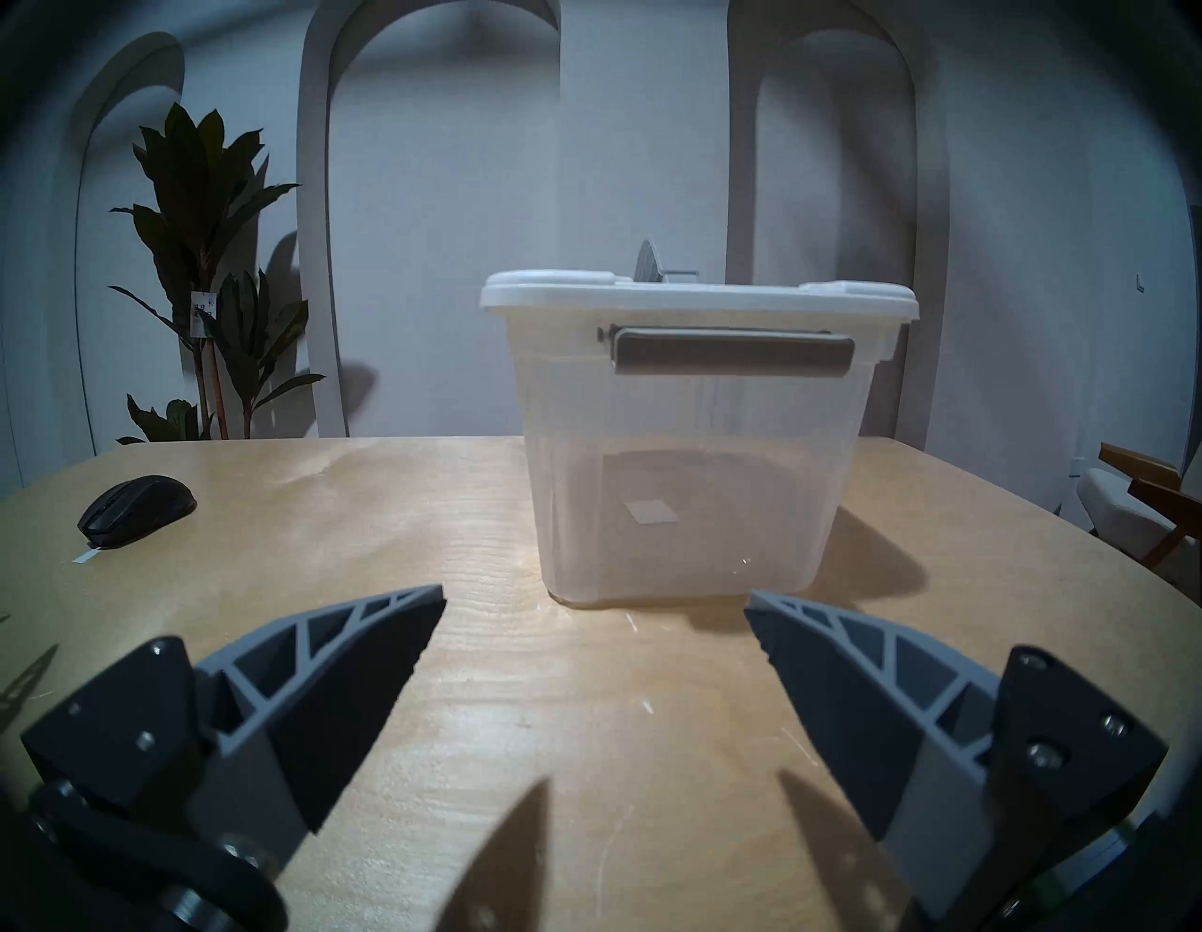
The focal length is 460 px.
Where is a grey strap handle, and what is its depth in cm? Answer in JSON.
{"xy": [640, 351], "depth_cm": 17.0}
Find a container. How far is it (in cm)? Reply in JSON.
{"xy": [690, 415], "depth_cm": 20.4}
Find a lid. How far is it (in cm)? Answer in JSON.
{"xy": [565, 289], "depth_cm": 17.9}
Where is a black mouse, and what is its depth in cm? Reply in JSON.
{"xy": [143, 503], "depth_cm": 32.5}
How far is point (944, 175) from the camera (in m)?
1.32
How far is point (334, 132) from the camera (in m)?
1.35
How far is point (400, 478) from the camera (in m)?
0.48
